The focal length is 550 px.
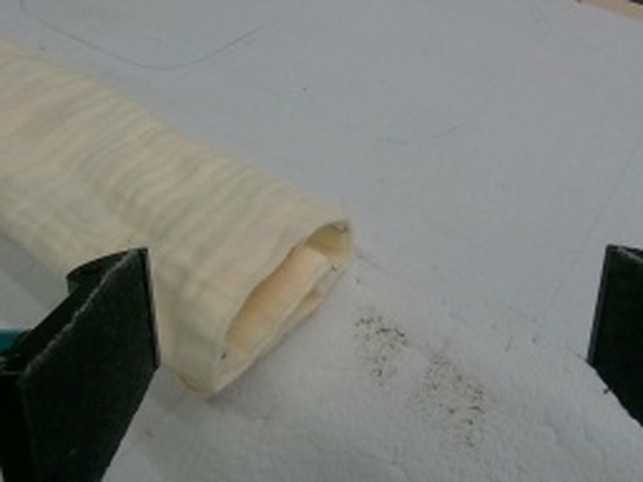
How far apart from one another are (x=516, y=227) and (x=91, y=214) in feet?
0.51

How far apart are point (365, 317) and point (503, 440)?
0.184ft

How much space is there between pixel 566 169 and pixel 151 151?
0.17 m

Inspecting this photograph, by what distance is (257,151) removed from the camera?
0.24m

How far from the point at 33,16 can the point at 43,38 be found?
31 millimetres

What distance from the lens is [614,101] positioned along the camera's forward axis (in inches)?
10.83

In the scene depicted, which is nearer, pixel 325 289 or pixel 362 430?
pixel 362 430

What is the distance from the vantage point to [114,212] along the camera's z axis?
17.8 cm

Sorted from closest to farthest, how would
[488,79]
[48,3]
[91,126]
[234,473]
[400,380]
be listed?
[234,473] < [400,380] < [91,126] < [488,79] < [48,3]

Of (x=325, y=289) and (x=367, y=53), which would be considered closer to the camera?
(x=325, y=289)

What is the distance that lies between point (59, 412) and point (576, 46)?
0.33 metres

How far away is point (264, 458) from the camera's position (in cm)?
14.9

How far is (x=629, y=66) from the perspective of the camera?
0.982ft

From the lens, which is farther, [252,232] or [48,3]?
[48,3]

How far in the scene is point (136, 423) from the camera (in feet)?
0.51

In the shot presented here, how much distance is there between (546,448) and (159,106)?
0.21 meters

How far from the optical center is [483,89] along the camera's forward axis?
27.9 cm

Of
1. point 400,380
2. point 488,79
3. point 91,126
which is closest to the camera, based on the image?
point 400,380

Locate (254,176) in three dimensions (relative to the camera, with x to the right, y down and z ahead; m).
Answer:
(-0.023, -0.022, 0.185)

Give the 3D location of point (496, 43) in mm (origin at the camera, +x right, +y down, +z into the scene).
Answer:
(98, -111, 312)

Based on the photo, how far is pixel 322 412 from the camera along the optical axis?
158mm

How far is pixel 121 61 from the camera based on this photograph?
0.941 ft

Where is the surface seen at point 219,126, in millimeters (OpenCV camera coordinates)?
(-47, -52, 251)
